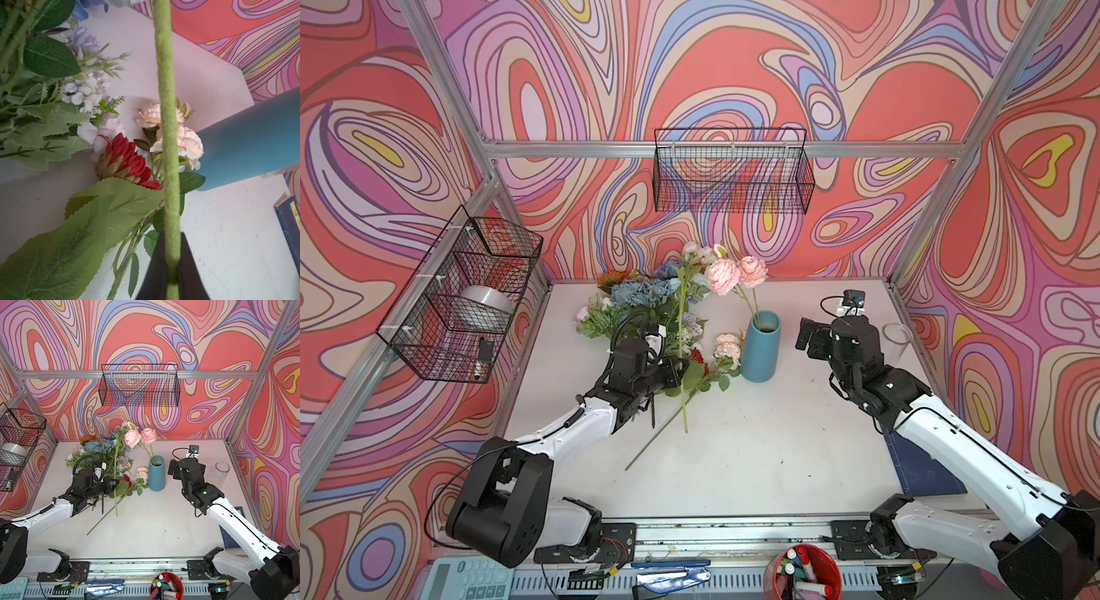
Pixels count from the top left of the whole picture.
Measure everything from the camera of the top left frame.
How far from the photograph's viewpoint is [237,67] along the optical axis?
0.701 meters

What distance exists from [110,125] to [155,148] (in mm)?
68

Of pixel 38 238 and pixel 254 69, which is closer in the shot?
pixel 38 238

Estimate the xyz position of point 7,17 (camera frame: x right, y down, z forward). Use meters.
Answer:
(-0.100, -0.088, 0.132)

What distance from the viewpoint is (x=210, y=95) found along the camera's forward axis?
445 mm

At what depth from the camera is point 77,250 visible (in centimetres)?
14.5

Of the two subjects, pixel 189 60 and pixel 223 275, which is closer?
pixel 223 275

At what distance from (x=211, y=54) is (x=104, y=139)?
20.56 inches

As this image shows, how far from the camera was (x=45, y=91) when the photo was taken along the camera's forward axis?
14.7cm

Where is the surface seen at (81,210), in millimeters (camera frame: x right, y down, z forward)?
(-55, 46, 147)

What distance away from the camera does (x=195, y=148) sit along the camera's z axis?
221 mm

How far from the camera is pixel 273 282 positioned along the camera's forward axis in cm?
33.7

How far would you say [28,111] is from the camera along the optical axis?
145 mm

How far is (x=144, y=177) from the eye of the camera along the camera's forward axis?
171mm

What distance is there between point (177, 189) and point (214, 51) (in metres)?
0.671

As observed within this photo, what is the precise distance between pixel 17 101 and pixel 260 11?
0.666 metres

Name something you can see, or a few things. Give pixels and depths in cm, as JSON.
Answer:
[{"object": "long fuzzy green stem", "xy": [166, 116], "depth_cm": 6.1}, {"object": "red daisy", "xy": [126, 158], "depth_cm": 17.5}, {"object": "peach bloom", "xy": [189, 145], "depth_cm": 22.1}]

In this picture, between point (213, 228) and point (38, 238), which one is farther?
point (213, 228)
